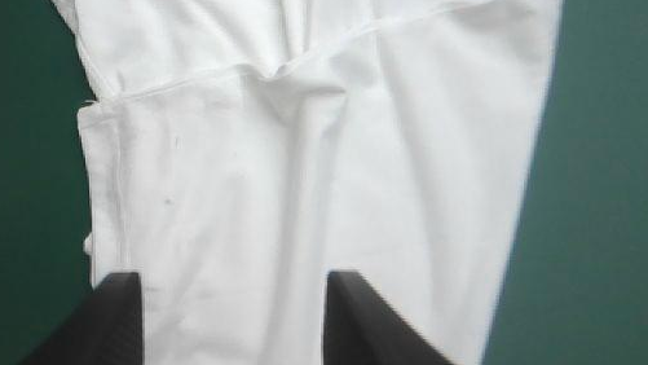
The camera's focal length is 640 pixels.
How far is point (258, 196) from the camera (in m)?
0.362
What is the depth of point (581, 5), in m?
0.378
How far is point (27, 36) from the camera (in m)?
0.406
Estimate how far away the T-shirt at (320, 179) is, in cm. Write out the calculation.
Actual size ≈ 24.6 cm
Edges: (89, 179), (525, 179)
Size in pixels = 525 - 89 = 436 px
Depth = focal length * actual size / size in pixels = 640 * 24.6 / 436 = 36.1 cm
